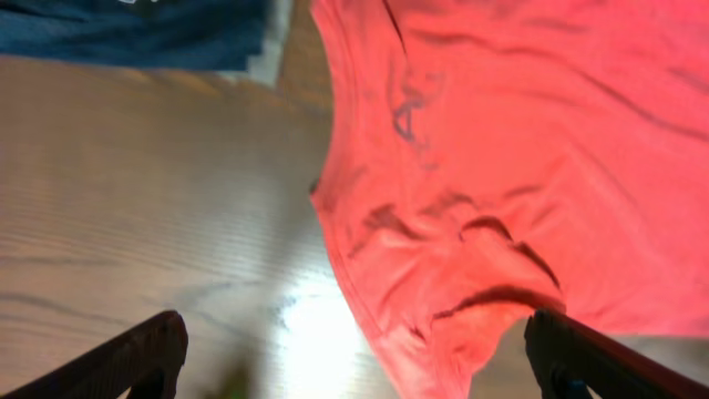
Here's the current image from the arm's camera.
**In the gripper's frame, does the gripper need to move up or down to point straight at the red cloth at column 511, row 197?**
Down

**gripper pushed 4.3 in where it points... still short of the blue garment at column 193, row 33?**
Yes

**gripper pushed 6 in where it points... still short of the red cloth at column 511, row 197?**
Yes

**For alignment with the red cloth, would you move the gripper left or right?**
Right

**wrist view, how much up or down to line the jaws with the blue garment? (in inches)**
2.6 in up

